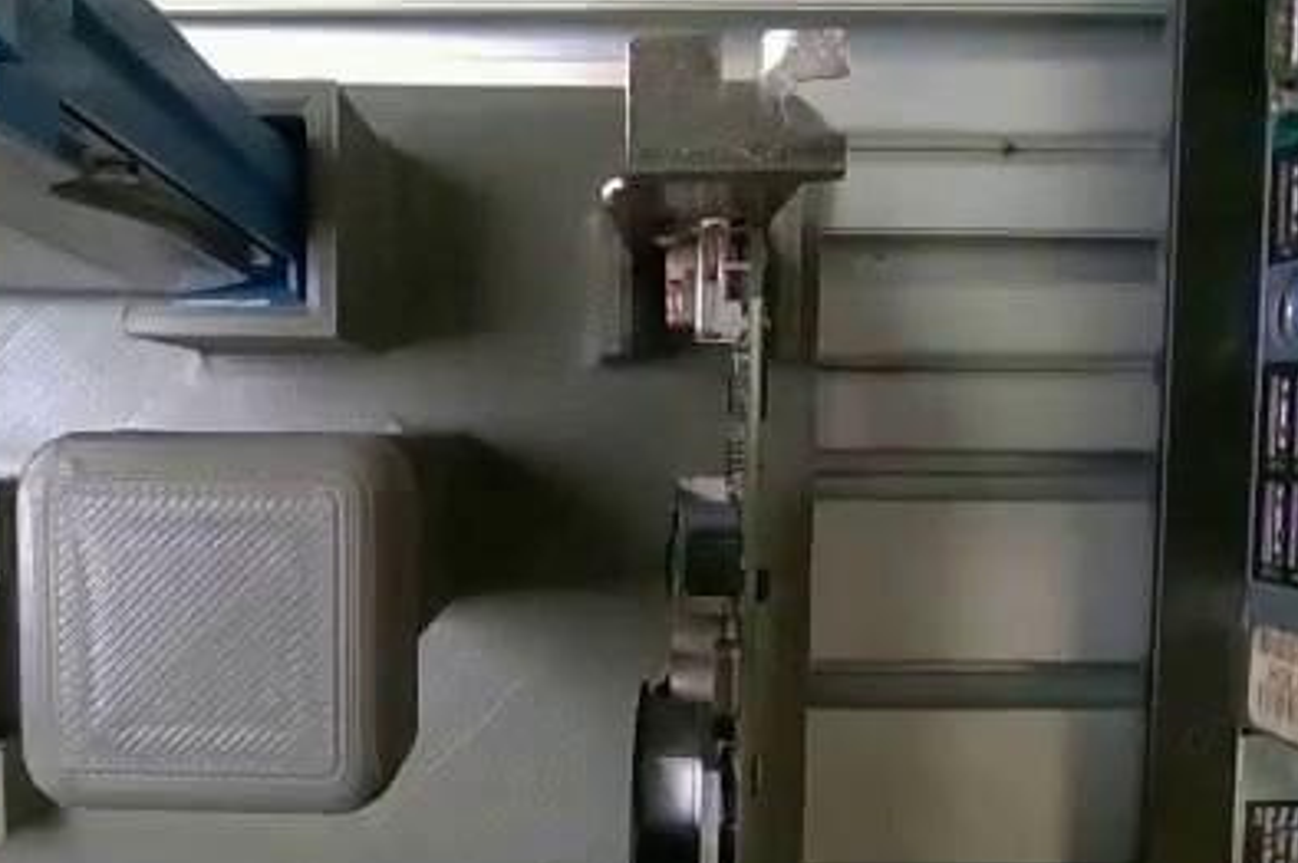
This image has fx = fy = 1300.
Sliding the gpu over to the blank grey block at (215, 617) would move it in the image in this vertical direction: up.
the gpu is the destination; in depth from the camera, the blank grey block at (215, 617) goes farther
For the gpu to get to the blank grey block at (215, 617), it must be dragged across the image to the left.
